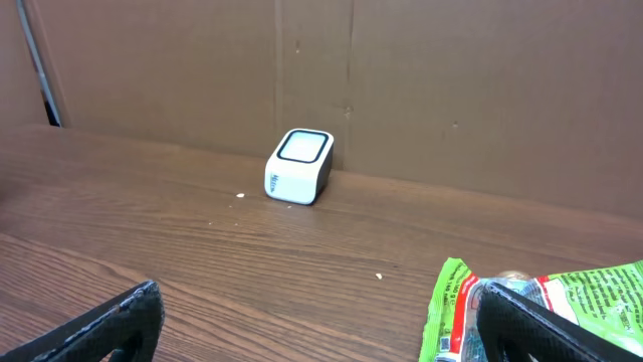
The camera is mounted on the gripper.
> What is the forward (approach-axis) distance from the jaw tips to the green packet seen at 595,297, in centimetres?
Around 10.8 centimetres forward.
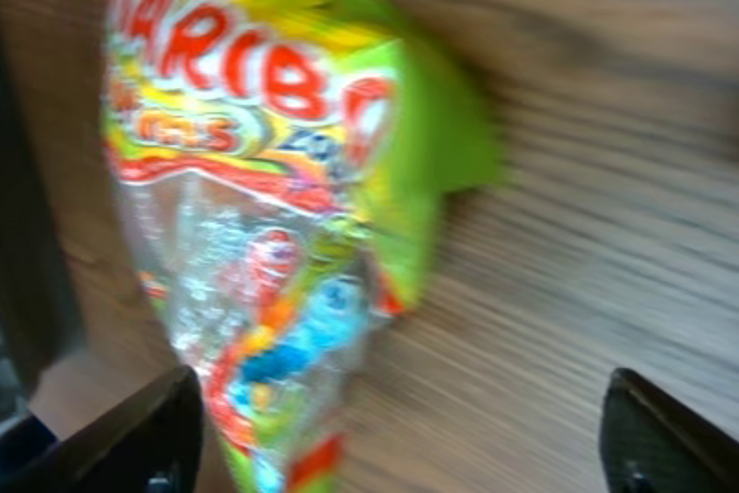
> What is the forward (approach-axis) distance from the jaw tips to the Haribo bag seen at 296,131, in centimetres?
Around 5.6 centimetres forward.
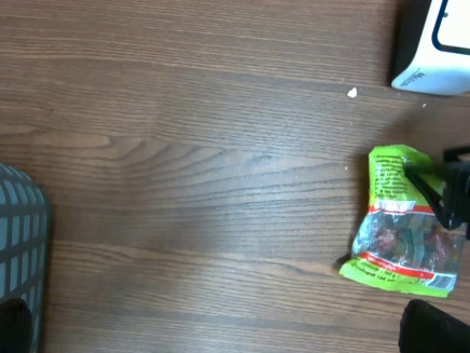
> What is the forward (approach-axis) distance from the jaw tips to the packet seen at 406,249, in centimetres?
Around 25.3 centimetres forward.
